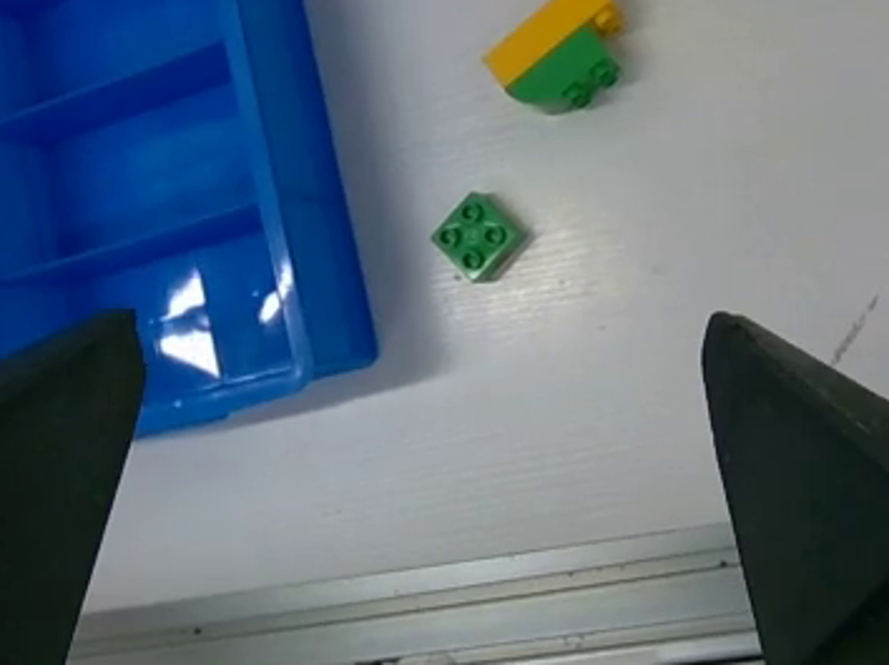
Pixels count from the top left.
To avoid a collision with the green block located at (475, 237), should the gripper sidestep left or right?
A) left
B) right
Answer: A)
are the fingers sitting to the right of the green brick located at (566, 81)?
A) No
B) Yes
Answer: A)
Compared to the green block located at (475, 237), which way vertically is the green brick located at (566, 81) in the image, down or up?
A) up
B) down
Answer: A)
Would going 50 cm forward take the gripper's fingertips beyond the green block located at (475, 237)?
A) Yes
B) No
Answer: A)
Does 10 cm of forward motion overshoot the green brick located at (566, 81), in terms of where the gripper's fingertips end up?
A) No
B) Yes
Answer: A)
